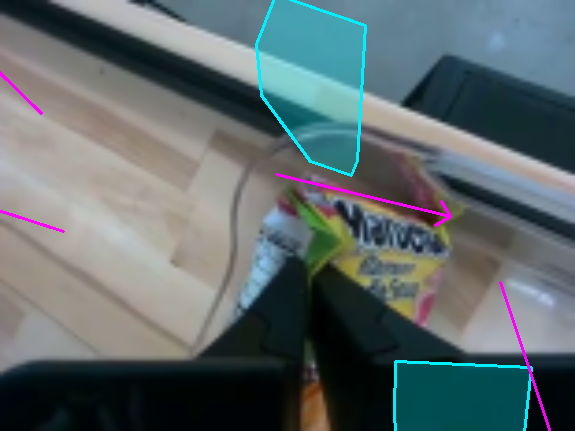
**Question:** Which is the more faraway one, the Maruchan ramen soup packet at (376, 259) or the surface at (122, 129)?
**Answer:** the surface at (122, 129)

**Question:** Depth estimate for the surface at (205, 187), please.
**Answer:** 0.237 m

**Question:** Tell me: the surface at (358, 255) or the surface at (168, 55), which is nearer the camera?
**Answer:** the surface at (358, 255)

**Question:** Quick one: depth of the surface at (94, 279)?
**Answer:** 0.255 m

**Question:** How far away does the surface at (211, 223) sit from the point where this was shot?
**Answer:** 0.235 m

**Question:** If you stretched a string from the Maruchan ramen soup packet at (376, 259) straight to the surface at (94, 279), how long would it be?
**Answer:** 0.205 m

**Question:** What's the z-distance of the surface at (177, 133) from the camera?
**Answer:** 0.244 m

